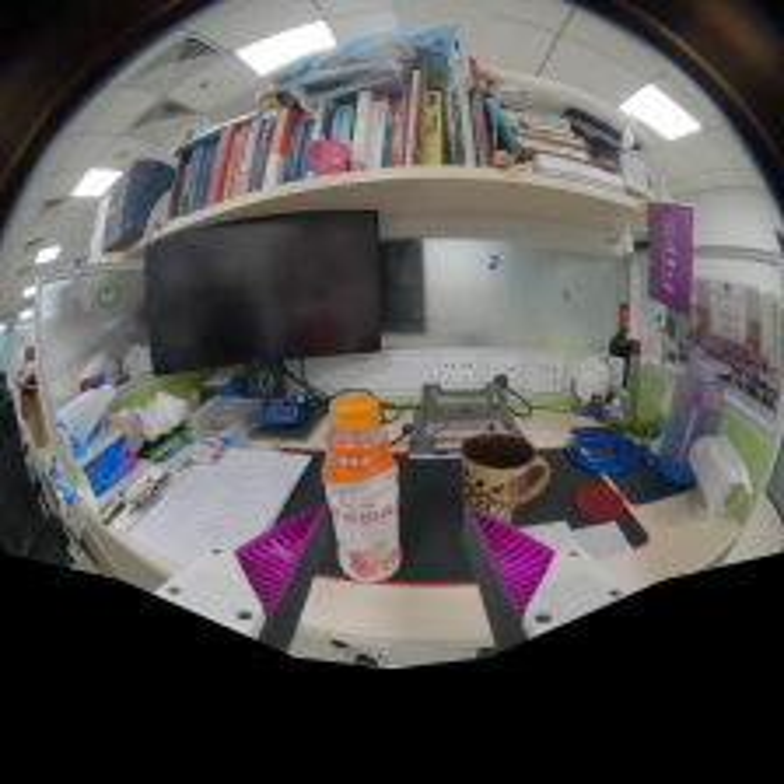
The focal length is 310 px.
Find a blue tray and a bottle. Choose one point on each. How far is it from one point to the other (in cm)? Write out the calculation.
Blue tray: at (617, 453), depth: about 44.6 cm
Bottle: at (362, 488), depth: about 23.8 cm
Difference in the image plane: about 44.4 cm
Depth difference = 44.6 - 23.8 = 20.8 cm
Straight-line distance = sqrt(difference in the image plane^2 + depth difference^2) = sqrt(44.4^2 + 20.8^2) = 49.0 cm
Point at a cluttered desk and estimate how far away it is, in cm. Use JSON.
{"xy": [414, 512], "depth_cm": 39.6}
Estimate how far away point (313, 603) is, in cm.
25.3
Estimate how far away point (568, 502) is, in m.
0.364
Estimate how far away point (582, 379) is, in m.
0.627
